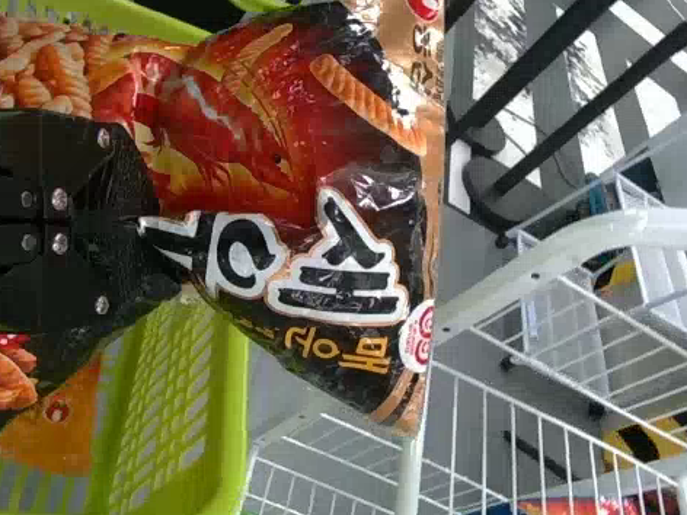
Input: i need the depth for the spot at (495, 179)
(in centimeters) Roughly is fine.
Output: I'd say 228 centimeters.
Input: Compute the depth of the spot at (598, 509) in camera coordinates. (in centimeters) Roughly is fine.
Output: Looks like 41 centimeters.
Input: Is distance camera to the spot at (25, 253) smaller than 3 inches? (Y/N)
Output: N
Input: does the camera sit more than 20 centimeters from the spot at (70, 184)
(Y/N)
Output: N
